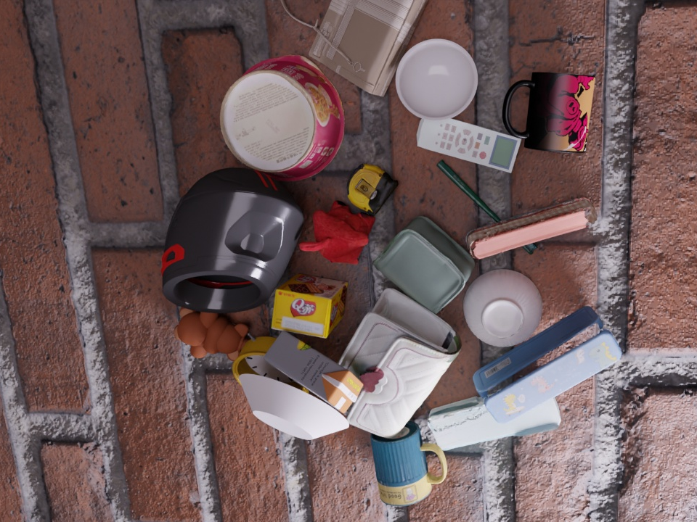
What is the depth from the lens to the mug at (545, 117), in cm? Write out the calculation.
Opposite edges: (502, 112), (590, 112)
Physical span parallel to the image plane ≈ 11.7 cm
Apparent span = 590 - 502 = 88 px
Focal length ≈ 670 px
Depth = focal length × physical span / apparent span = 670 × 11.7 / 88 = 89.1 cm
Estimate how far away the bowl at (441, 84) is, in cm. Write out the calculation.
Opposite edges: (395, 79), (478, 79)
Physical span parallel to the image plane ≈ 11.3 cm
Apparent span = 478 - 395 = 83 px
Depth = focal length × physical span / apparent span = 670 × 11.3 / 83 = 91.2 cm
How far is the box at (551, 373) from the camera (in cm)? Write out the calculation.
Opposite edges: (484, 403), (609, 331)
Physical span parallel to the image plane ≈ 21.1 cm
Apparent span = √((609 - 484)² + (403 - 331)²) = 144 px
Depth = focal length × physical span / apparent span = 670 × 21.1 / 144 = 98.2 cm
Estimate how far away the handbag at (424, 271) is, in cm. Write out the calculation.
Opposite edges: (394, 236), (459, 293)
Physical span parallel to the image plane ≈ 12.6 cm
Apparent span = √((459 - 394)² + (293 - 236)²) = 86 px
Depth = focal length × physical span / apparent span = 670 × 12.6 / 86 = 98.2 cm
